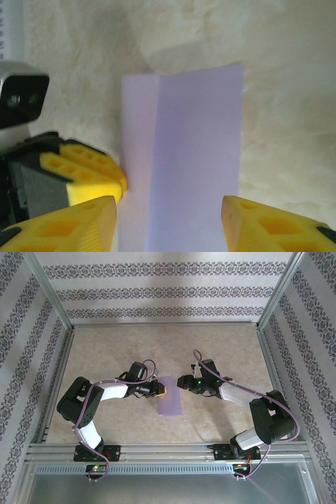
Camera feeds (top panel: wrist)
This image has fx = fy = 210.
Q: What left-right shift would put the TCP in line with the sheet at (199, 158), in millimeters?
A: right 25 millimeters
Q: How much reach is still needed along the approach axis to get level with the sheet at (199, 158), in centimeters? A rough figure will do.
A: roughly 7 centimeters
